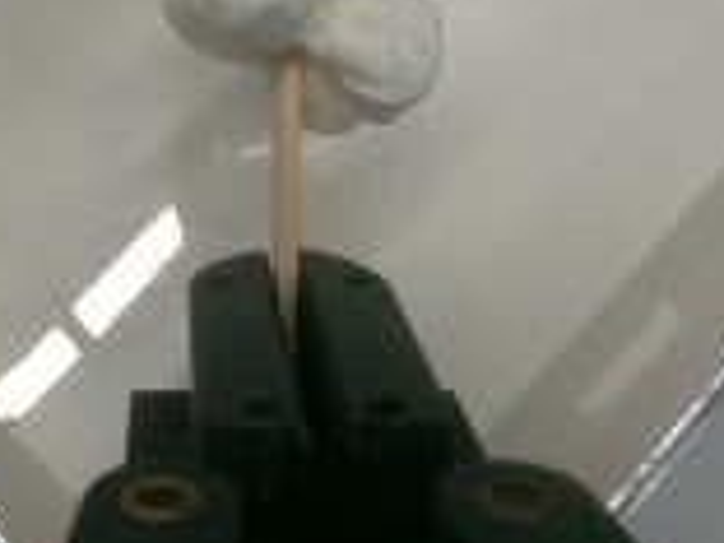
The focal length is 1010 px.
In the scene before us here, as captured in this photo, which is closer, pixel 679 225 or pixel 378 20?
pixel 378 20

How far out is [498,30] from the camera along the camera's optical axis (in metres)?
0.136

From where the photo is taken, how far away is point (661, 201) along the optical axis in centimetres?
13.5

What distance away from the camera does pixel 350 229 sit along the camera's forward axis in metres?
0.125

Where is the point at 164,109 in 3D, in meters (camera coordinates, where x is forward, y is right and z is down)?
(0.124, -0.025, -0.020)

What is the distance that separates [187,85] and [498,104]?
0.040 meters

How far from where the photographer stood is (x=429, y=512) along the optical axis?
0.239 ft

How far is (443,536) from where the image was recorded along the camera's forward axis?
2.75 inches

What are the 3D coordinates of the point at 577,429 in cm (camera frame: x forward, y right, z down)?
(12.4, 2.4, 1.8)

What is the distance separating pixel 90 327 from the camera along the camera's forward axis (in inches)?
4.51

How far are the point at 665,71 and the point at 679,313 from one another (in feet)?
0.107

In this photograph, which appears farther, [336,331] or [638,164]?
[638,164]

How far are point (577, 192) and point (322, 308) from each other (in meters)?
0.052

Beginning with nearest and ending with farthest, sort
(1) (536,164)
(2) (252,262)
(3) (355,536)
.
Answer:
(3) (355,536) < (2) (252,262) < (1) (536,164)

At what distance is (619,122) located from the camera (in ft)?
0.448

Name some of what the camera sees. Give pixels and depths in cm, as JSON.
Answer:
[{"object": "thin wooden skewer", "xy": [285, 197], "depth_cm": 9.8}]

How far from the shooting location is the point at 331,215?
4.91 inches
